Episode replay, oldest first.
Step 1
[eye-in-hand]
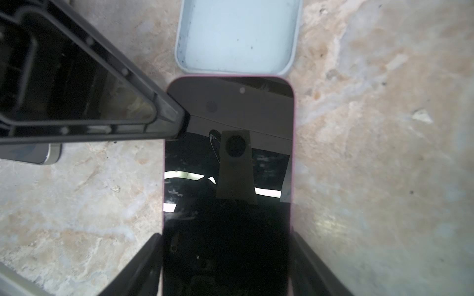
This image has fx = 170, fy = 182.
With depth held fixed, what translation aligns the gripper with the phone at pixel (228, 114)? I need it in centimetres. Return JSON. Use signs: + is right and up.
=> {"right_cm": 0.4, "up_cm": 6.0}
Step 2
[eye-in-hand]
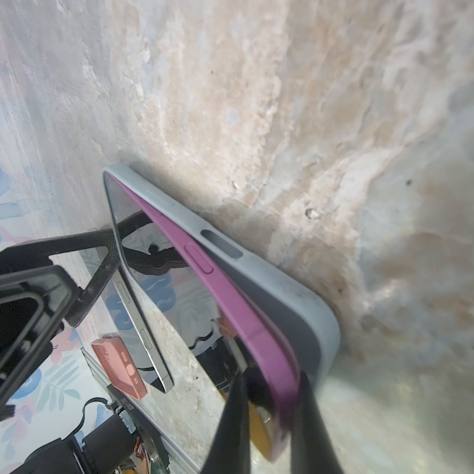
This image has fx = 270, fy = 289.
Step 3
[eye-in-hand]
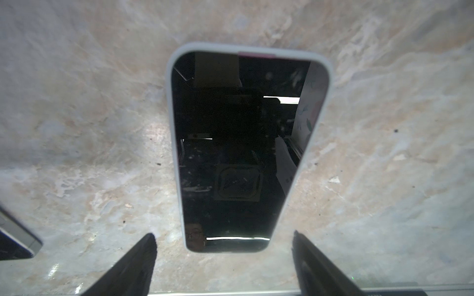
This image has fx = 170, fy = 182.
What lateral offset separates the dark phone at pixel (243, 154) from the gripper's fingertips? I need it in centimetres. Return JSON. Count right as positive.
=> {"right_cm": 1.3}
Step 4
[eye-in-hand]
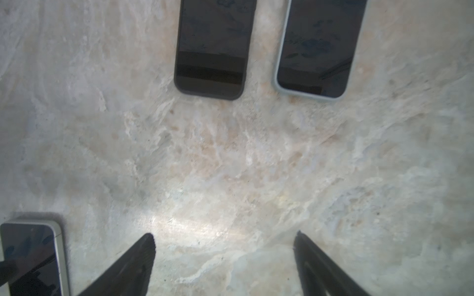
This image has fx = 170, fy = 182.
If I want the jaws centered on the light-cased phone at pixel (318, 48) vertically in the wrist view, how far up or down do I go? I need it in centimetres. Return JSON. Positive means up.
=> {"up_cm": 9.6}
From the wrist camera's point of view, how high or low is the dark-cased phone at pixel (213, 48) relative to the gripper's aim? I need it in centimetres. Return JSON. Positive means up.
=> {"up_cm": 9.6}
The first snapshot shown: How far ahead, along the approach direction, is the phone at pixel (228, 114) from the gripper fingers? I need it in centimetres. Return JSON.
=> {"estimate_cm": 3.4}
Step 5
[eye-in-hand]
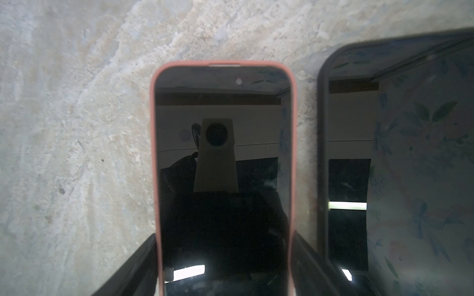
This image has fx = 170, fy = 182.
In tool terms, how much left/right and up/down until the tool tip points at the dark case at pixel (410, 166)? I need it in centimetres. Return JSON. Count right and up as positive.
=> {"right_cm": 8.9, "up_cm": 4.5}
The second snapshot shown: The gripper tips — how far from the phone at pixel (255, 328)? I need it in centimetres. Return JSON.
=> {"estimate_cm": 2.8}
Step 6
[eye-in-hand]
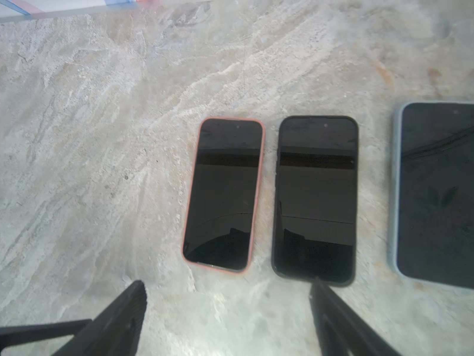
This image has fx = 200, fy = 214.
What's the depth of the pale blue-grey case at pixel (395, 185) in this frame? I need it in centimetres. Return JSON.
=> {"estimate_cm": 17.8}
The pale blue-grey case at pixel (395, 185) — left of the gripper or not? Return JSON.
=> {"estimate": false}
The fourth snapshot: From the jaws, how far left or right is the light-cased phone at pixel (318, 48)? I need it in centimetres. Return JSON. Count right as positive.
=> {"right_cm": 9.4}
